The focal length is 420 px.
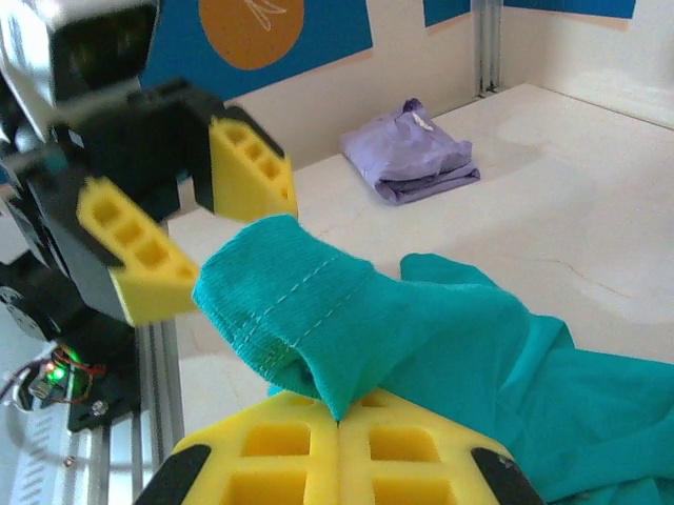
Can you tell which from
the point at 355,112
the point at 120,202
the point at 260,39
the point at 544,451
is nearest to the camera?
the point at 120,202

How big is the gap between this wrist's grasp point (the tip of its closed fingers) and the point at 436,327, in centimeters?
2.7

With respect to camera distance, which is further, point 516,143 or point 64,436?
point 516,143

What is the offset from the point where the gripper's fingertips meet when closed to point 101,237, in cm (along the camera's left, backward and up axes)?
(8.8, -5.8, 3.9)

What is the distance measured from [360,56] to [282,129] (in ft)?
0.62

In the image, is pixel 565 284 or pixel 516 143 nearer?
pixel 565 284

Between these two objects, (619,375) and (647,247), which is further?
(647,247)

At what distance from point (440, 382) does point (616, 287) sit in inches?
14.76

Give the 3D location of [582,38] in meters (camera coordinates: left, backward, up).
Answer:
(-0.380, -0.628, 0.329)

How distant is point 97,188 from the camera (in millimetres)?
161

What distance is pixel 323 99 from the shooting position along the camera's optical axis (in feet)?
2.42

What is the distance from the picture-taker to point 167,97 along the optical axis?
0.675 feet

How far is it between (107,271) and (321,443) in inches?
4.65

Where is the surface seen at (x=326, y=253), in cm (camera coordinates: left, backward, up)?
(0.1, -7.7, 0.0)

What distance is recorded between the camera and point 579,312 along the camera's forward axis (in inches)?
14.87

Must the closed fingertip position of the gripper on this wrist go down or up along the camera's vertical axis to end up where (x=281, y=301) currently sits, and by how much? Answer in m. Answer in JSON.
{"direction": "up", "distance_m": 0.025}

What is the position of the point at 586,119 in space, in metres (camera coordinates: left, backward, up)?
(-0.385, -0.628, 0.204)

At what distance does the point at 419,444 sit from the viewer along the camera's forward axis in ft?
0.23

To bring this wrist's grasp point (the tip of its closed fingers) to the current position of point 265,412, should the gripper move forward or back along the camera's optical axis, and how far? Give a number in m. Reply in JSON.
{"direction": "back", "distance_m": 0.020}

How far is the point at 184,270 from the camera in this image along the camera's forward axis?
160 millimetres

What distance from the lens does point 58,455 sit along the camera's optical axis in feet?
1.27

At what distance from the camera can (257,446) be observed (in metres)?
0.07

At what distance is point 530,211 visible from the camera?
0.50m

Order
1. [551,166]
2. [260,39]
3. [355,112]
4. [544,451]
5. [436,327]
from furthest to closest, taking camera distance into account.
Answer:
[355,112], [260,39], [551,166], [544,451], [436,327]

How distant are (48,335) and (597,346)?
50.2 cm

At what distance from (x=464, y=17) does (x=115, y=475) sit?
2.847ft

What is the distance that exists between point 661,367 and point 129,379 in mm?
478
